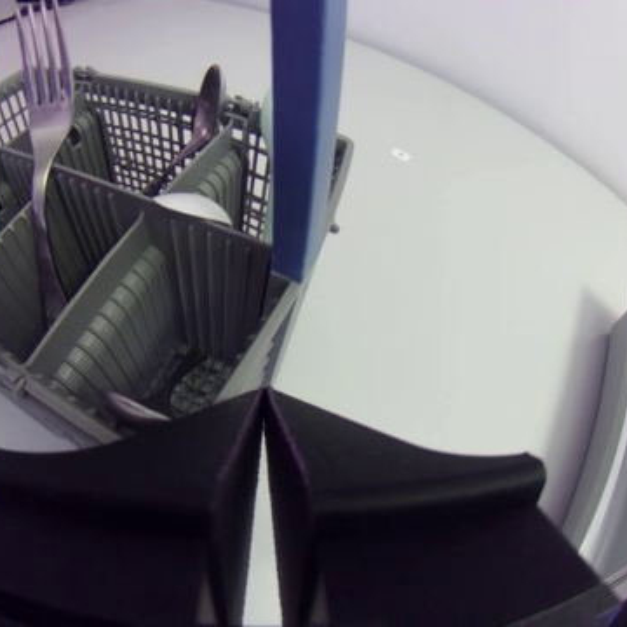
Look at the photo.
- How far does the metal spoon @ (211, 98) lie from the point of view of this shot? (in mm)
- 205 millimetres
